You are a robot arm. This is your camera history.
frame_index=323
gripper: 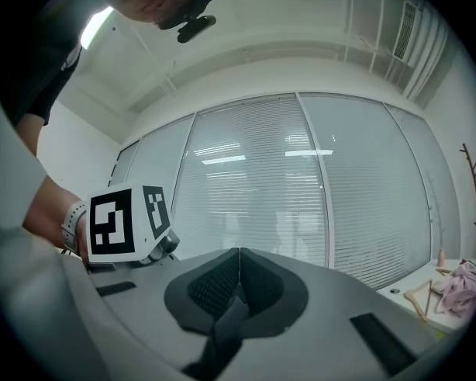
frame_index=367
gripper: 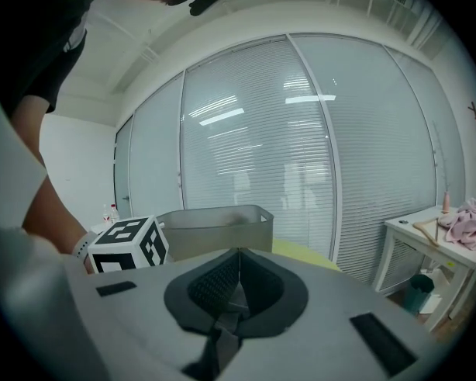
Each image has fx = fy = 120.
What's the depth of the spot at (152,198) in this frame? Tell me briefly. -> Looks like 41.8 inches.
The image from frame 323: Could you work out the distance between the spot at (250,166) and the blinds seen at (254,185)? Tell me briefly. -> Somewhere around 5.5 inches.
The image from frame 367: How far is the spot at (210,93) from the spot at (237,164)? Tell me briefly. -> Just about 26.3 inches.
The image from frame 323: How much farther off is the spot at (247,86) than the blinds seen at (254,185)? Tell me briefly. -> The spot at (247,86) sits 12.9 inches further back.
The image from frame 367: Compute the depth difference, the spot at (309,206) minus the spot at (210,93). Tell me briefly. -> Approximately -6.5 inches.
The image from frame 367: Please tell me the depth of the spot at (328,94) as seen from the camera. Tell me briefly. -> 19.7 inches or so.
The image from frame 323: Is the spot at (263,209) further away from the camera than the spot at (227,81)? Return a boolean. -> false
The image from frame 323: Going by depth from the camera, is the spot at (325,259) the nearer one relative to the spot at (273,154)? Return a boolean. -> true
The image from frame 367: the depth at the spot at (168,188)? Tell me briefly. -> 37.8 inches, roughly.
